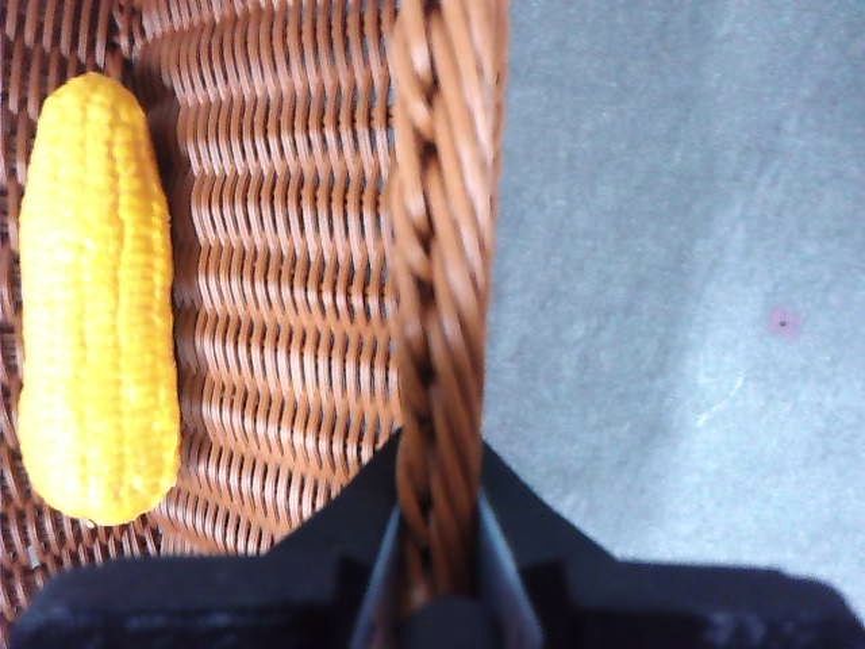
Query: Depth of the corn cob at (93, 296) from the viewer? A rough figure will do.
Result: Roughly 0.19 m.
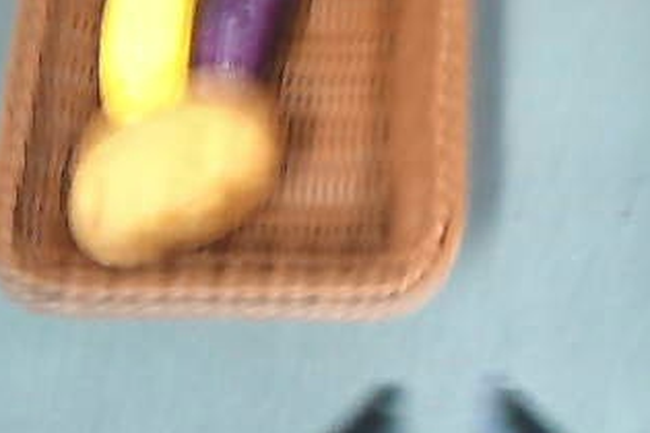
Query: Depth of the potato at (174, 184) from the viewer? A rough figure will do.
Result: Roughly 0.38 m.
